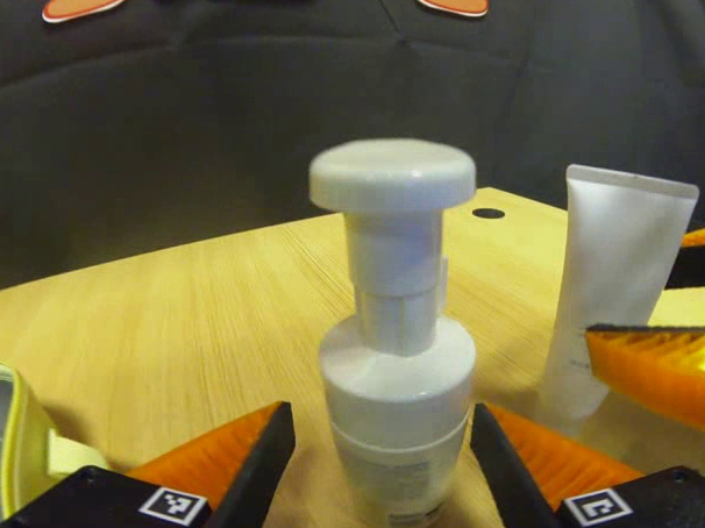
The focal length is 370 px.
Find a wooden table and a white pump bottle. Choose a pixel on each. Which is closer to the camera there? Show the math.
Wooden table: pixel (164, 325), depth: about 31.8 cm
White pump bottle: pixel (397, 337), depth: about 9.5 cm
Compare the depths: 9.5 < 31.8
Closer to the camera: white pump bottle
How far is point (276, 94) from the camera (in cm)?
45.5
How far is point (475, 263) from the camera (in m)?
0.435
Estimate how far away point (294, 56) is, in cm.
43.3
